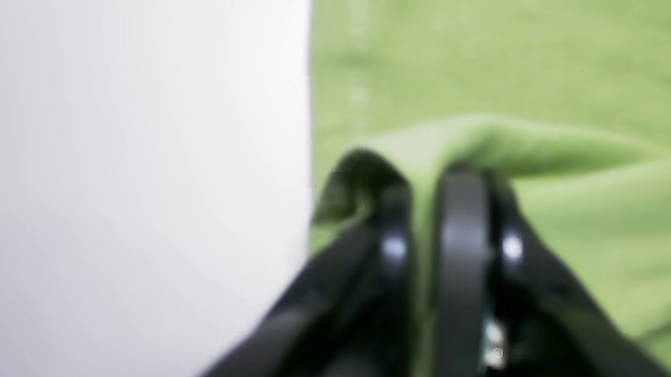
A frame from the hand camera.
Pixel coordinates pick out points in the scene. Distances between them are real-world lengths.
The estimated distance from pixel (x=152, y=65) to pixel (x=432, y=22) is 9.4 centimetres.
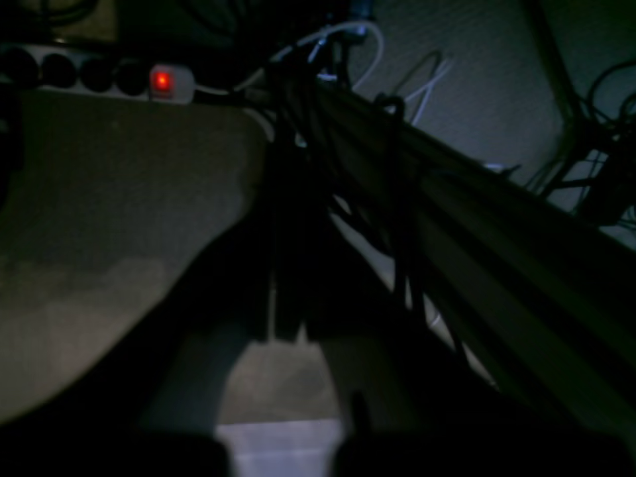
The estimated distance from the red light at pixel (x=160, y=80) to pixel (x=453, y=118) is 48.0 centimetres.
